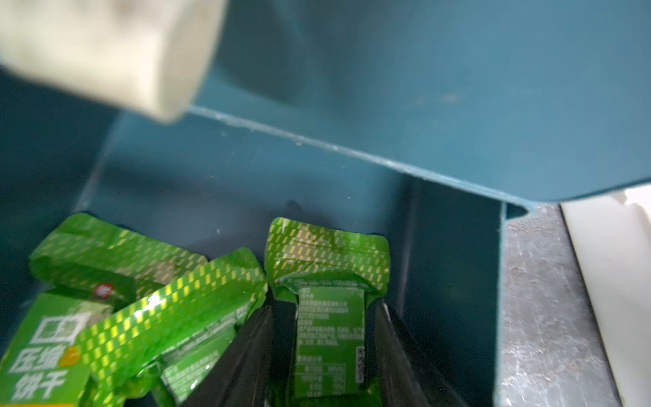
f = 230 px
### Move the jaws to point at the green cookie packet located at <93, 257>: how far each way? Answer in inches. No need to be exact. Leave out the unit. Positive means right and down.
[-4, -1]

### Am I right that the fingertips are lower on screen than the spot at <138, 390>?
no

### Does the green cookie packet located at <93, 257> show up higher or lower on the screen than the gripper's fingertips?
higher

